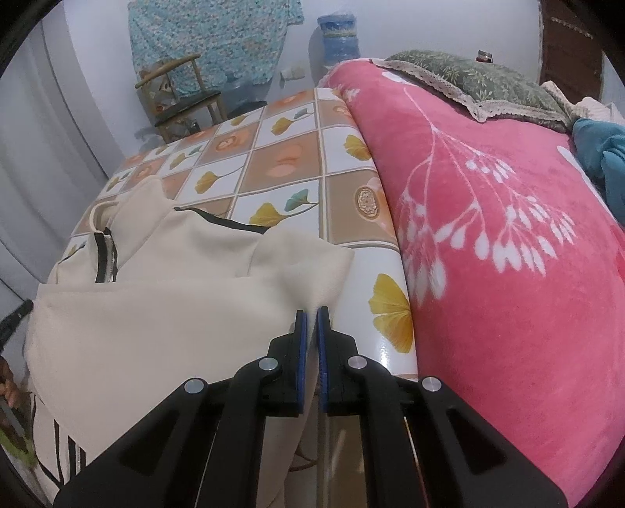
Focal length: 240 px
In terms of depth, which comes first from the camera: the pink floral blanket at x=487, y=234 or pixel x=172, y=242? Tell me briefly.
It looks like the pink floral blanket at x=487, y=234 is nearer.
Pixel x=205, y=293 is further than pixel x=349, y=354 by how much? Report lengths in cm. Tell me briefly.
Looks like 6.6 cm.
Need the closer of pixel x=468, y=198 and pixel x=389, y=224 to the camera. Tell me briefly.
Pixel x=468, y=198, I think.
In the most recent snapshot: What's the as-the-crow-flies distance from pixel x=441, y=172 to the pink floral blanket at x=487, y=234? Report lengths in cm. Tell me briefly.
Straight line: 7.1 cm.
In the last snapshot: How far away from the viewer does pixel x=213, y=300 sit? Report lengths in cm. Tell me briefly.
14.6 cm.
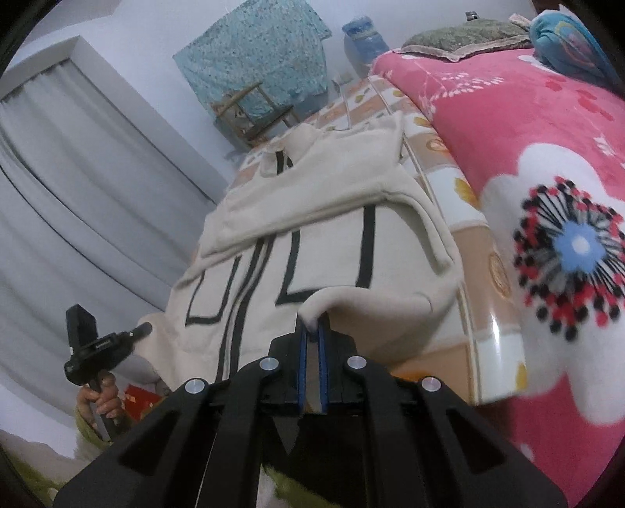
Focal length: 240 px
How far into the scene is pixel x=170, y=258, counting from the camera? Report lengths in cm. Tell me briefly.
The depth is 149.7 cm.
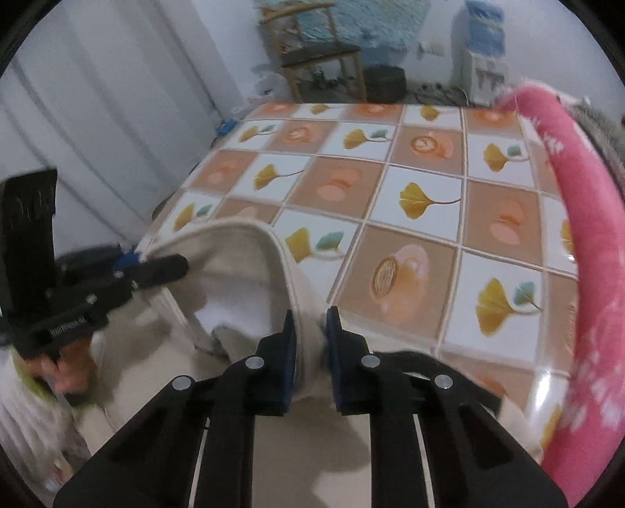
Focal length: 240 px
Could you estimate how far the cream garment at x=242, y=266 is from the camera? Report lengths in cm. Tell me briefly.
It's roughly 16.4 cm from the lens.
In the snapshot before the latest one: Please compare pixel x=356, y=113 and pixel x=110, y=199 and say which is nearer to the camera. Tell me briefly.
The nearer one is pixel x=356, y=113.
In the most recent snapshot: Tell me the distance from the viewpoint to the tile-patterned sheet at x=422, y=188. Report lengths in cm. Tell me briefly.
Maybe 24.1 cm.
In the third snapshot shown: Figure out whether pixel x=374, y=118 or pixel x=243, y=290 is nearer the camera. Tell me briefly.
Pixel x=243, y=290 is nearer the lens.
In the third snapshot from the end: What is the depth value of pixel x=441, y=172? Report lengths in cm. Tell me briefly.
Its depth is about 17.0 cm.
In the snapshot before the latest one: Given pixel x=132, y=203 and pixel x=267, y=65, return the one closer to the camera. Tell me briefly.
Pixel x=132, y=203, it seems.
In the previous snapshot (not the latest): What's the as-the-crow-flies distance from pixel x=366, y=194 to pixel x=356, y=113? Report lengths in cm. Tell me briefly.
approx 35.5 cm
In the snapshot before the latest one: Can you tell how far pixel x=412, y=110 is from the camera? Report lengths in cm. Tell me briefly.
Its depth is about 35.4 cm.
